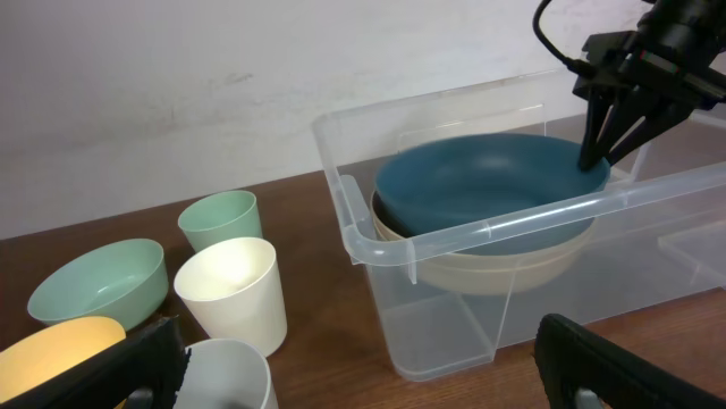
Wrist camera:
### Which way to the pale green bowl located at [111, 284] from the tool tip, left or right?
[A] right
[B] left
B

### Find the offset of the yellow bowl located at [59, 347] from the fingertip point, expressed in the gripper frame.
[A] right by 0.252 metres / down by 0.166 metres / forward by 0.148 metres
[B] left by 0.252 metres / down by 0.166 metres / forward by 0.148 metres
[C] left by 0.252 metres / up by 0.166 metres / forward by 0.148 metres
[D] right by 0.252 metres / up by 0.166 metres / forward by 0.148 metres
B

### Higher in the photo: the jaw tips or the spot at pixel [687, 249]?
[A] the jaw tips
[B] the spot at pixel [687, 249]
B

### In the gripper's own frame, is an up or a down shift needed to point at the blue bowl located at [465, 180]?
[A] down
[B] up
A

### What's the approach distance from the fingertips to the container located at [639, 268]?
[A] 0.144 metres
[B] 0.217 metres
A

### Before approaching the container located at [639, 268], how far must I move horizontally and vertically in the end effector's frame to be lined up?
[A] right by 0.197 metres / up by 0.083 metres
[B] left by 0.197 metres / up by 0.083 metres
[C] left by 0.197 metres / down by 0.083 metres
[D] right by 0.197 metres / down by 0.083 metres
D

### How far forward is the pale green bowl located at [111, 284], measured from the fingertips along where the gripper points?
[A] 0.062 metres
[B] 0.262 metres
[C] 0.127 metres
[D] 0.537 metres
B

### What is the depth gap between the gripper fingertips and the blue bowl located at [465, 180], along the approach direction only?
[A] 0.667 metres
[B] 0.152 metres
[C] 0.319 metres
C

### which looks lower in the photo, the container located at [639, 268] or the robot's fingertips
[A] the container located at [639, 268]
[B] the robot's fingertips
B

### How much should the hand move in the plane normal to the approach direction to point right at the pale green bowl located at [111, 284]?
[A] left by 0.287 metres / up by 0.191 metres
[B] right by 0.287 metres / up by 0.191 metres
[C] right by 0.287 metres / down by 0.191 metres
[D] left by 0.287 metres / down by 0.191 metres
D

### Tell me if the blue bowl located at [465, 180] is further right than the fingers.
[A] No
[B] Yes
B

